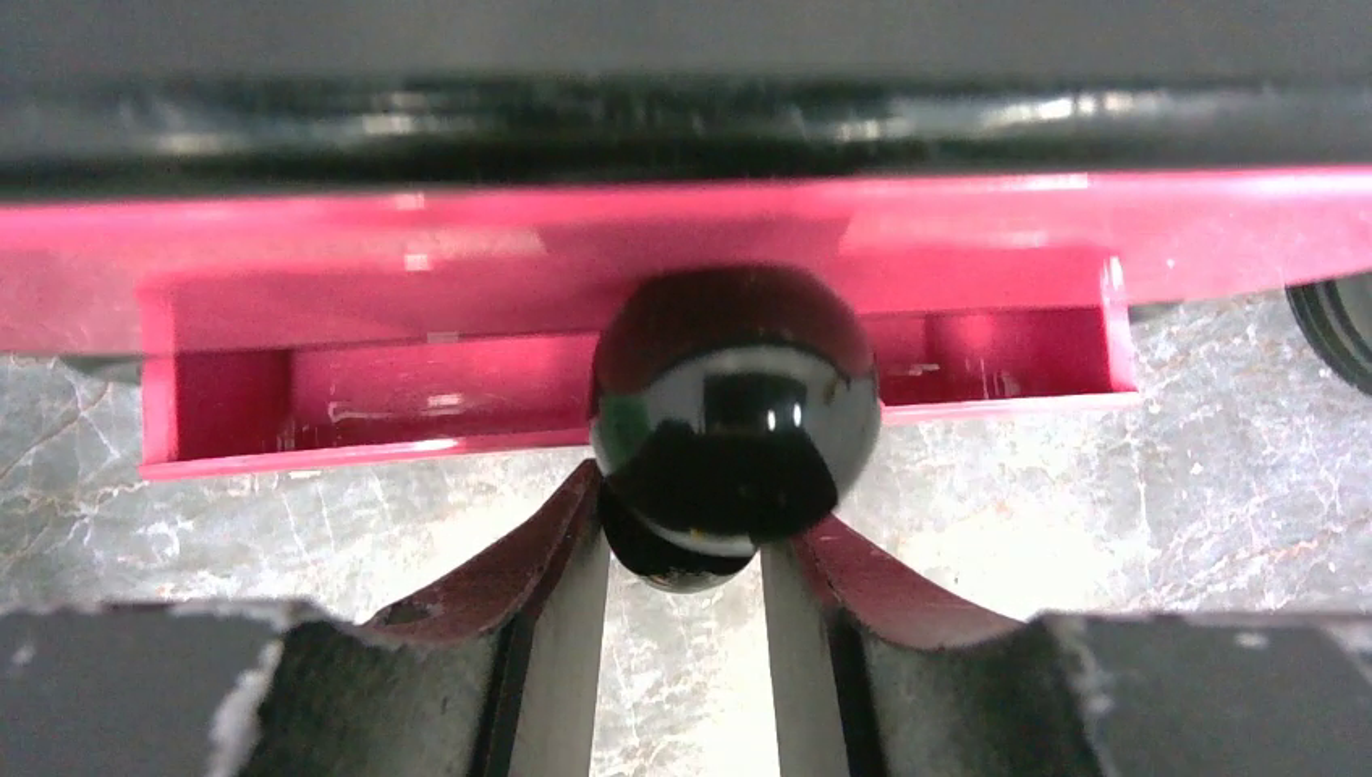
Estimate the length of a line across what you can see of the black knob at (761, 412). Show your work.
Real size ≈ 2.9 cm
Endpoints: (594, 412), (879, 412)
Apparent size = 879 - 594 = 285 px
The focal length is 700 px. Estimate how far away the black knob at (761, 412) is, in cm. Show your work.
Distance from the camera = focal length × real size / apparent size = 700 × 2.9 / 285 = 7.1 cm
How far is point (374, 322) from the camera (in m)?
0.079
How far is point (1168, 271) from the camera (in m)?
0.080
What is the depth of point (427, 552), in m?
0.213
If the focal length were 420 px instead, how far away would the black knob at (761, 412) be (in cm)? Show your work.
Distance from the camera = focal length × real size / apparent size = 420 × 2.9 / 285 = 4.3 cm
